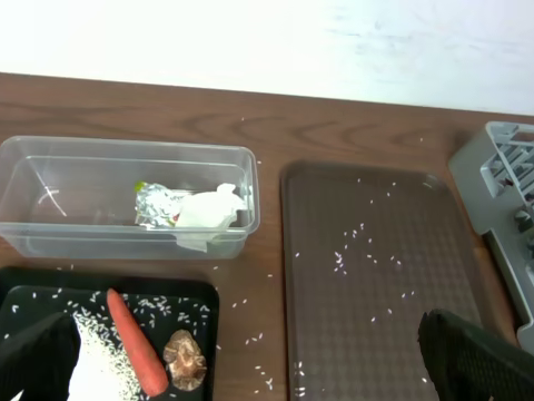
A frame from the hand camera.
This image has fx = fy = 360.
In the approach direction, what's the distance between the fingertips and the carrot at x=145, y=362? Answer in a sentence. The carrot at x=145, y=362 is 21 cm ahead.
Is it an upward or downward move in the gripper's image to point at the carrot at x=145, y=362? Answer in a sentence. Move the hand down.
Please say if the carrot at x=145, y=362 is on the left or right of the tool. Tell me briefly. Looks like left.
